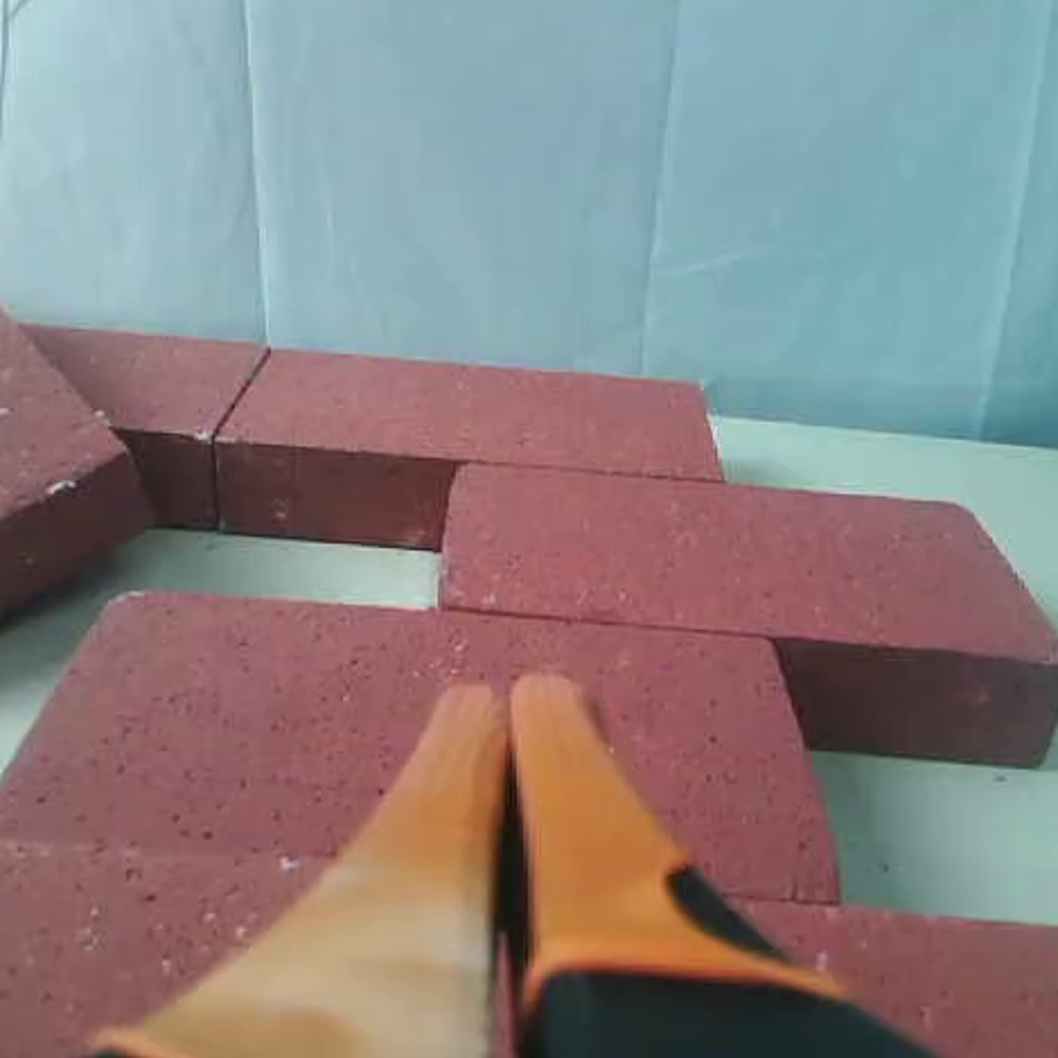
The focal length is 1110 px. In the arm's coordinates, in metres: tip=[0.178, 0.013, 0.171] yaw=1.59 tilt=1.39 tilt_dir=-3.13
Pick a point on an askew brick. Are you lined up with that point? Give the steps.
Askew brick: at (339, 447)
Where the gripper would land, going straight down: below the picture
Offset right in the picture ≈ -0.071 m
Offset up in the picture ≈ 0.357 m
Picture right, in the arm's axes = (cos(yaw), sin(yaw)) = (cos(1.59), sin(1.59)) = (-0.019, 1.000)
Picture up, in the arm's axes = (-sin(yaw), cos(yaw)) = (-1.000, -0.019)
Move = offset right * picture right + offset up * picture up = -0.071 * (-0.019, 1.000) + 0.357 * (-1.000, -0.019) = (-0.356, -0.078) m
Target = tip + move = (0.178, 0.013) + (-0.356, -0.078) = (-0.178, -0.065) m
Length of the move = sqrt((-0.356)^2 + (-0.078)^2) = 0.364 m
Lined up (within 0.02 m)? 0.364 >= 0.02, so no
